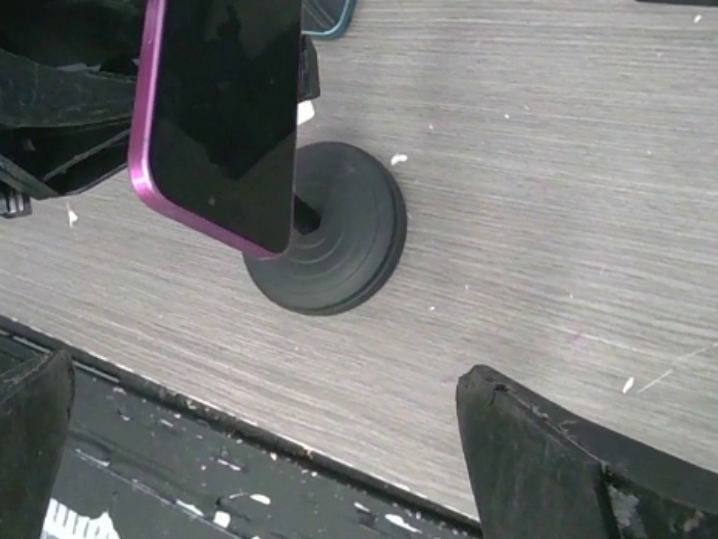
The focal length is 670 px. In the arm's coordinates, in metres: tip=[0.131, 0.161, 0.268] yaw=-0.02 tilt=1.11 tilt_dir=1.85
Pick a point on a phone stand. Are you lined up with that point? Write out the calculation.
Phone stand: pixel (317, 281)
Spot straight below the gripper: (504, 393)
Error right in the picture ≈ -0.108 m
Error up in the picture ≈ 0.070 m
Picture right, in the arm's axes = (cos(yaw), sin(yaw)) = (cos(-0.02), sin(-0.02)) = (1.000, -0.020)
Picture up, in the arm's axes = (-sin(yaw), cos(yaw)) = (0.020, 1.000)
Move = error right × picture right + error up × picture up = -0.108 × (1.000, -0.020) + 0.070 × (0.020, 1.000) = (-0.107, 0.072) m
New position = tip + move = (0.131, 0.161) + (-0.107, 0.072) = (0.024, 0.233) m
Length of the move = √((-0.107)² + 0.072²) = 0.129 m
Lined up (within 0.02 m)? 0.129 ≥ 0.02, so no
